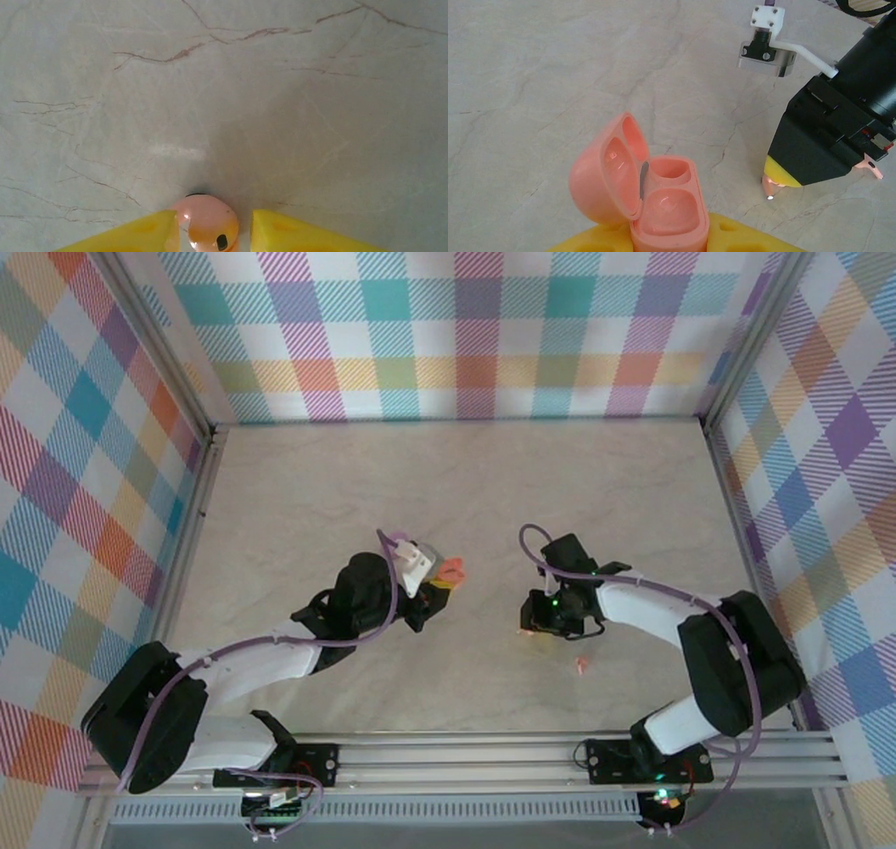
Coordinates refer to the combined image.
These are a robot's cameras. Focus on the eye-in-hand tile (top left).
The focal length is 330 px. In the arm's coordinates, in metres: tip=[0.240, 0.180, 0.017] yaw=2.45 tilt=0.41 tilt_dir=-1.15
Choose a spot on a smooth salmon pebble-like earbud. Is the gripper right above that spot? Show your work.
Smooth salmon pebble-like earbud: pixel (207, 227)
Where the gripper would land: (215, 223)
Offset right in the picture ~ -0.002 m
Offset up in the picture ~ -0.001 m
Picture right, in the arm's axes = (cos(yaw), sin(yaw)) = (cos(2.45), sin(2.45)) = (-0.770, 0.638)
Picture up, in the arm's axes = (-sin(yaw), cos(yaw)) = (-0.638, -0.770)
Move = offset right * picture right + offset up * picture up = -0.002 * (-0.770, 0.638) + (-0.001) * (-0.638, -0.770) = (0.002, -0.001) m
New position = tip + move = (0.240, 0.180) + (0.002, -0.001) = (0.242, 0.179) m
Length of the move = sqrt(0.002**2 + (-0.001)**2) = 0.002 m
Lined up (within 0.02 m)? 0.002 < 0.02, so yes
